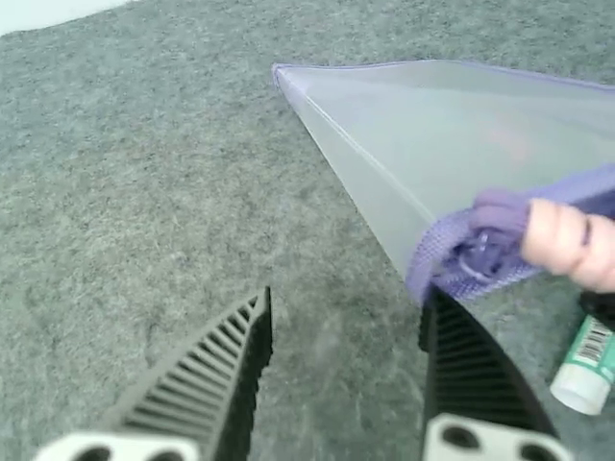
1. Depth reading at pixel (592, 326) (centimetres)? Roughly is fine.
20 centimeters
2. From where this photo was taken, how far away is pixel (528, 435) (centimetres)? Roughly is fine.
7 centimeters
3. How far away from the viewer does pixel (161, 281) sit (centimetres)? Roughly is fine.
25 centimeters
4. Camera-to-pixel (159, 254) range (centimetres)? Roughly is fine.
26 centimeters
5. Say the depth of pixel (339, 230). Give it in centimetres. Roughly is fine.
25 centimeters
6. What distance separates pixel (271, 398) from the camera (centimetres)? Roughly is fine.
21 centimeters
7. What's the range from the camera to pixel (120, 313) (centimetres)? Roughly is fine.
24 centimeters
8. I'm wondering how far pixel (592, 326) is from pixel (339, 230). Give it in centimetres. Roughly is fine.
13 centimeters
